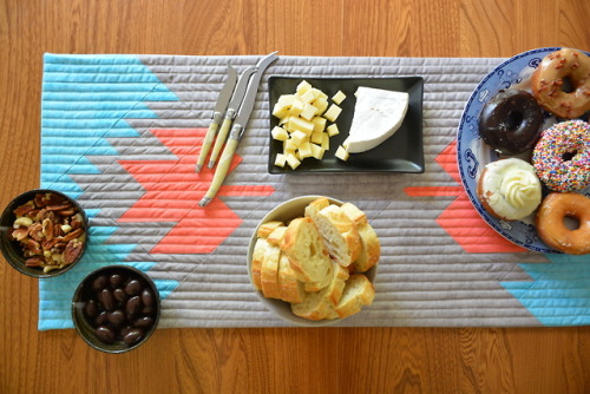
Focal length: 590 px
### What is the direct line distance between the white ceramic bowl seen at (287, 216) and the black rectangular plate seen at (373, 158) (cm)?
16.7 cm

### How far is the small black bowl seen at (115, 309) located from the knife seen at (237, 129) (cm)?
30.3 cm

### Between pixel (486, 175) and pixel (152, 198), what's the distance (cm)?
47.7 cm

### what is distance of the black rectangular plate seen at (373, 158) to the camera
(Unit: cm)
85.4 cm

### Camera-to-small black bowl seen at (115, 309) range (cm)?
80.7 cm

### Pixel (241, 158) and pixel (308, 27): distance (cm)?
22.4 cm

